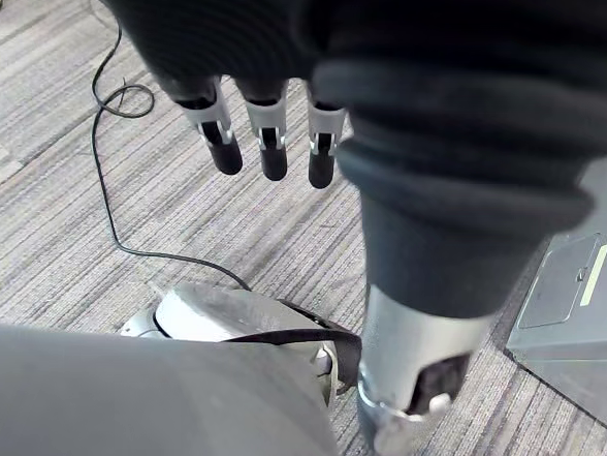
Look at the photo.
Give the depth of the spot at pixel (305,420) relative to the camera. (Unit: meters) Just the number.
0.144

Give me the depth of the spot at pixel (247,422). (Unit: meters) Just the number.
0.086

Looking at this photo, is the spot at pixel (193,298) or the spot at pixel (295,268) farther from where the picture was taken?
spot at pixel (295,268)

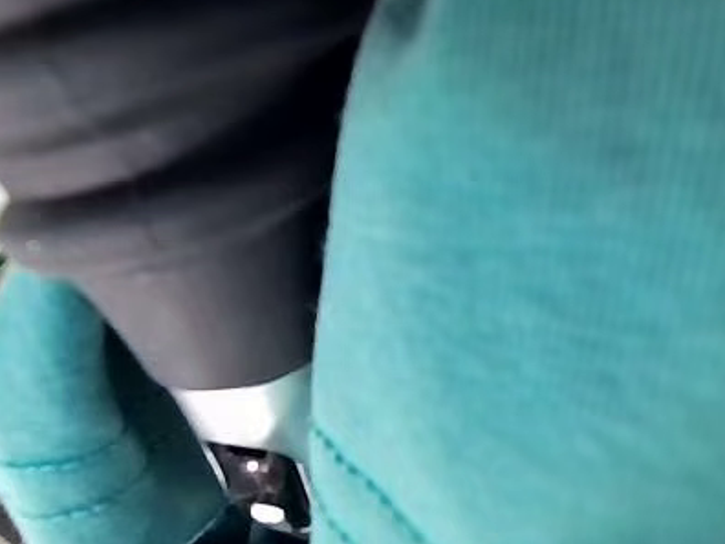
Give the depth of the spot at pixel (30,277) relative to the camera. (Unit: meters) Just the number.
0.067

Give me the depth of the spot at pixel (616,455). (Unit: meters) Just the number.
0.048

